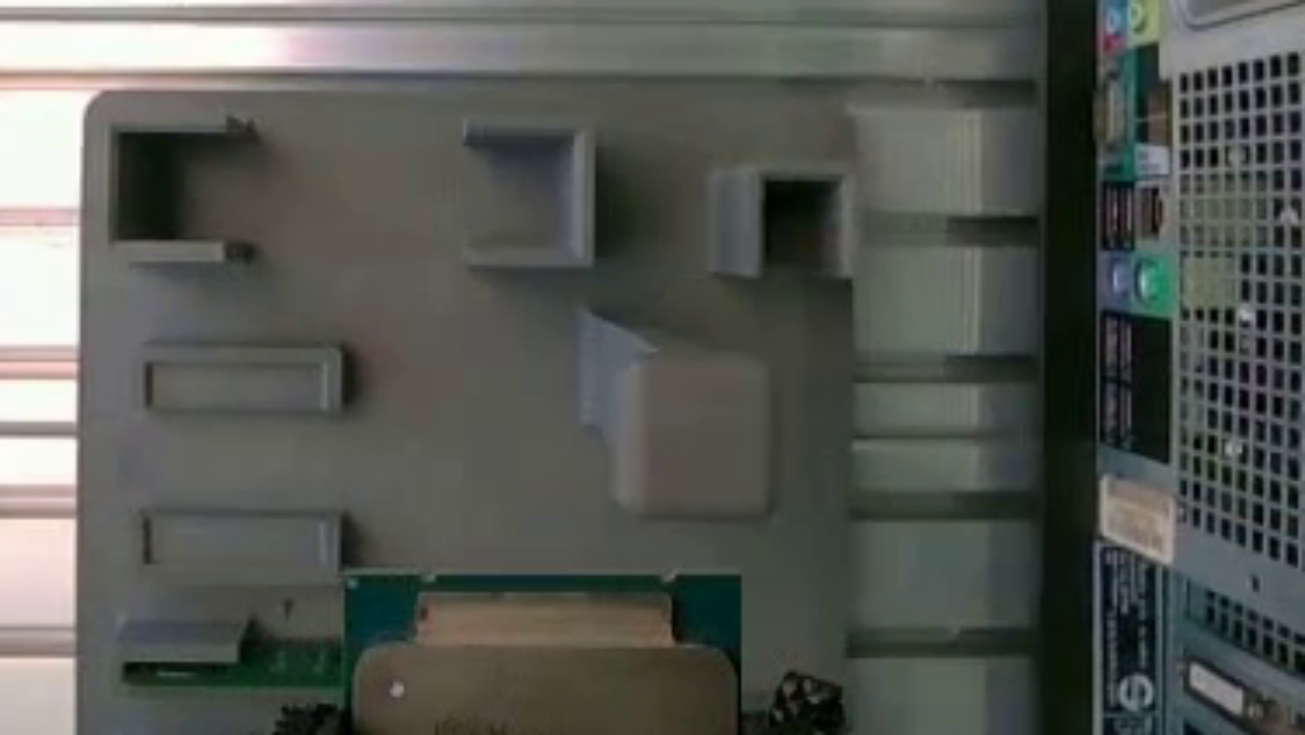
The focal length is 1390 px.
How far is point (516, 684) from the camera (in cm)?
15.2
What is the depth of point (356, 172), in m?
0.39
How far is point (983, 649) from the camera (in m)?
0.40
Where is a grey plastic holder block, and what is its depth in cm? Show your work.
Location: (189, 377)
Opposite edges: (140, 379), (342, 379)
Size in the image = 342 − 140 = 202 px
Physical size ≈ 5.6 cm
Distance = focal length × physical size ÷ size in the image = 1390 × 5.6 ÷ 202 = 38.5 cm
